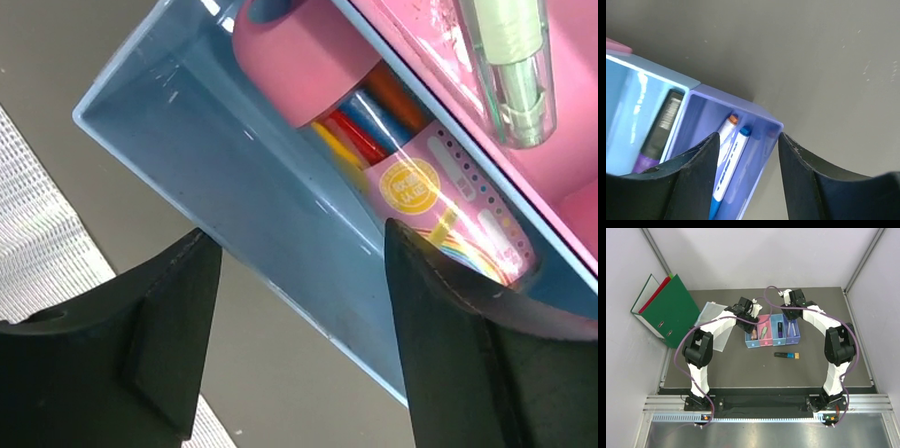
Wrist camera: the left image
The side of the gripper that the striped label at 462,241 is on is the right.
